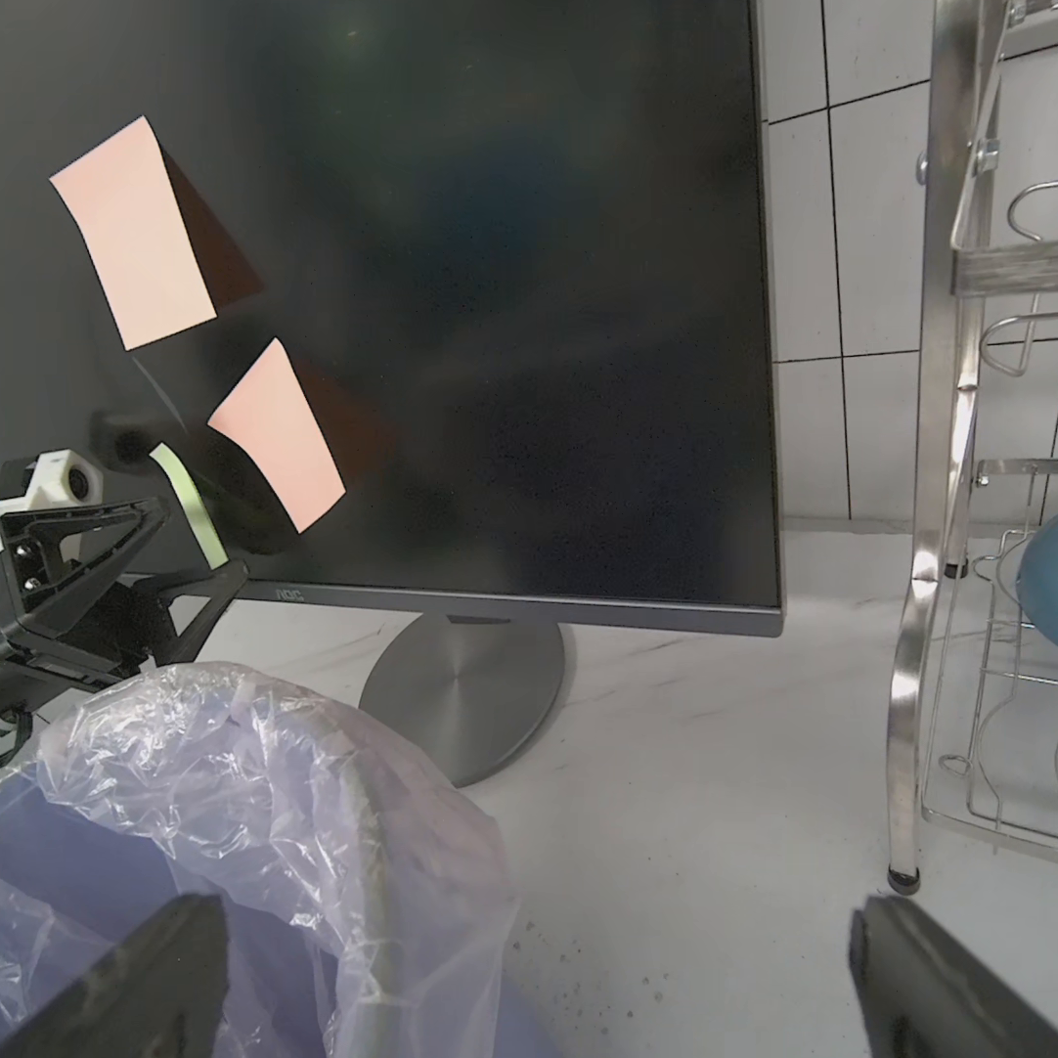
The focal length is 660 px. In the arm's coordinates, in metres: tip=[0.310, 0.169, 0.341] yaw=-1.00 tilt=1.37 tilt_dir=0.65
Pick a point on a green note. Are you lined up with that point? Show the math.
Green note: pixel (189, 503)
Where the gripper would land if lowered straight down: below the picture
Offset right in the picture ≈ -0.264 m
Offset up in the picture ≈ 0.301 m
Picture right, in the arm's axes = (cos(yaw), sin(yaw)) = (cos(-1.00), sin(-1.00)) = (0.540, -0.841)
Picture up, in the arm's axes = (-sin(yaw), cos(yaw)) = (0.841, 0.540)
Move = offset right × picture right + offset up × picture up = -0.264 × (0.540, -0.841) + 0.301 × (0.841, 0.540) = (0.111, 0.385) m
Goal = tip + move = (0.310, 0.169) + (0.111, 0.385) = (0.421, 0.554) m
Length of the move = √(0.111² + 0.385²) = 0.401 m
Lined up (within 0.02 m)? 0.401 ≥ 0.02, so no
